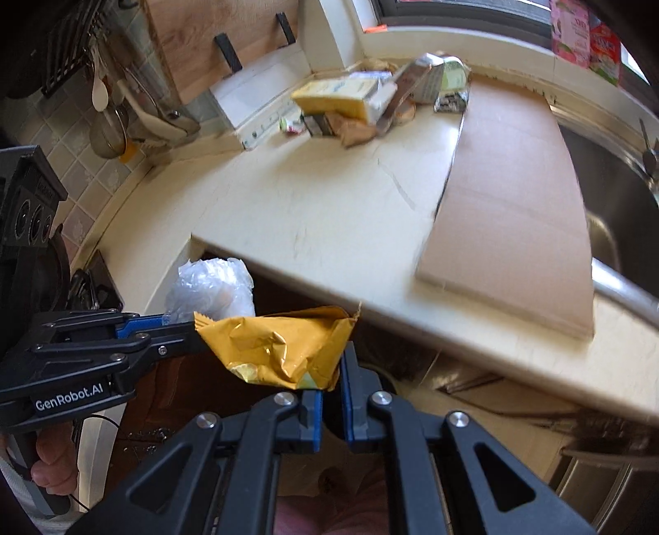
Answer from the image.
1. Would you say the surface at (326,138) lies more than 10 centimetres from where the camera is? (yes/no)
yes
2. Depth reading at the surface at (424,83)? Reply in plain English.
Its depth is about 27 centimetres.
3. Is the surface at (227,194) more remote from the camera than the surface at (361,254)? (yes/no)
yes
4. Is the surface at (466,165) or is the surface at (453,318) the farther one from the camera? Reply in plain English.
I'd go with the surface at (466,165).
5. please estimate depth for the surface at (327,303)
Reply in plain English.
Its depth is about 23 centimetres.
6. Give me the direct distance from the surface at (326,138) to the surface at (327,303). Reply in plain English.
25 centimetres
